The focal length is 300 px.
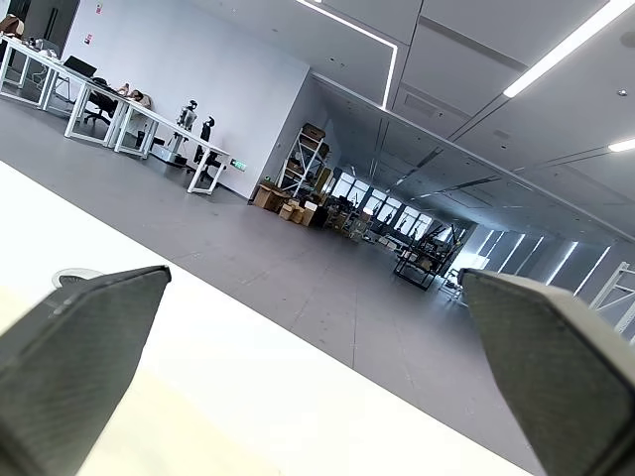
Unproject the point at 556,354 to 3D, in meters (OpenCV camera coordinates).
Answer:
(0.047, 0.019, 0.058)

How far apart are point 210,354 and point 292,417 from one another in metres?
0.102

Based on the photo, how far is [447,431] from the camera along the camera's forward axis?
0.379 metres

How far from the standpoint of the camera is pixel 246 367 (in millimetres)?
314

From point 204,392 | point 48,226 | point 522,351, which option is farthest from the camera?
point 48,226

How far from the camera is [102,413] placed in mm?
66

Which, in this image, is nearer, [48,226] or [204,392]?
[204,392]

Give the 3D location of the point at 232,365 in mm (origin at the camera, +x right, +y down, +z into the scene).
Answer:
(-85, 113, 308)

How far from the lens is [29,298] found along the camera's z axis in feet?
0.855

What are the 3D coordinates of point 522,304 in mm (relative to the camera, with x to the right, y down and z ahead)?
(46, 11, 67)

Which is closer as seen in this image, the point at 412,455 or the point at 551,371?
the point at 551,371

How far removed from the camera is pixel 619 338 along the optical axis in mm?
52

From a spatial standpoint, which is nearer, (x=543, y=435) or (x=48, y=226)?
(x=543, y=435)

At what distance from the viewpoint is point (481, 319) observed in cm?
8.4

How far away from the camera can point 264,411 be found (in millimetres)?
276

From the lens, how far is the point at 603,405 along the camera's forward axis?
0.048 metres

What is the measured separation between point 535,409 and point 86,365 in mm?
94

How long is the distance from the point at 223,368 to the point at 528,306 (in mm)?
288

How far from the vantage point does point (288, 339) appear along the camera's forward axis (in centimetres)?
39.3

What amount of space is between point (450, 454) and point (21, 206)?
1.980 ft

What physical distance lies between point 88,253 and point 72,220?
0.086 metres

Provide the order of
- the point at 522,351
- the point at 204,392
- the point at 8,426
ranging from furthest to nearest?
the point at 204,392 → the point at 522,351 → the point at 8,426
